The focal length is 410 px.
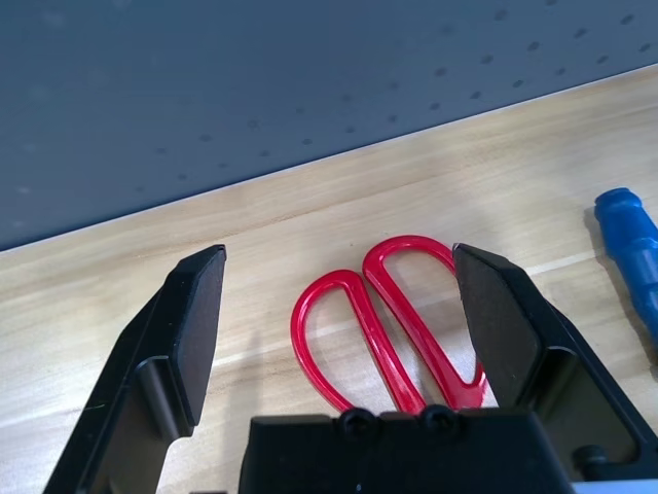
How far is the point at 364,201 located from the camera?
23.1 centimetres

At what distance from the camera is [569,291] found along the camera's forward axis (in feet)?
0.644

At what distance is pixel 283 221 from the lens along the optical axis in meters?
0.231

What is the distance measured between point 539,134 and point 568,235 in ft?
0.199

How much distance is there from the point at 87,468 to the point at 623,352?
20.8 centimetres

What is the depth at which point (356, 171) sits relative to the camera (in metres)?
0.236

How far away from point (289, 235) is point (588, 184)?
0.162 m

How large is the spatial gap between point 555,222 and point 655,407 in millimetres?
92

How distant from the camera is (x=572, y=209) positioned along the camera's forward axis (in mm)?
209

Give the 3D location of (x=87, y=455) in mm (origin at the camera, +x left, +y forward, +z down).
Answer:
(37, 61, 31)

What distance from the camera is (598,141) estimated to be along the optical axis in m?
0.218

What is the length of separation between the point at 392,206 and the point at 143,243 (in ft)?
0.480

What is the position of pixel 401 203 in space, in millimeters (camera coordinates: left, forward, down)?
(-41, 230, -26)

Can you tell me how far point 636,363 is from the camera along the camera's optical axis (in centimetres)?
17.8

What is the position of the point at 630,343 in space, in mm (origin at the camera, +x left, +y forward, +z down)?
(-137, 182, 42)

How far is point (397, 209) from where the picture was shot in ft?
0.751

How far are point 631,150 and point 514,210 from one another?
2.73 inches

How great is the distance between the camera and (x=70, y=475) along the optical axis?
5.8 centimetres
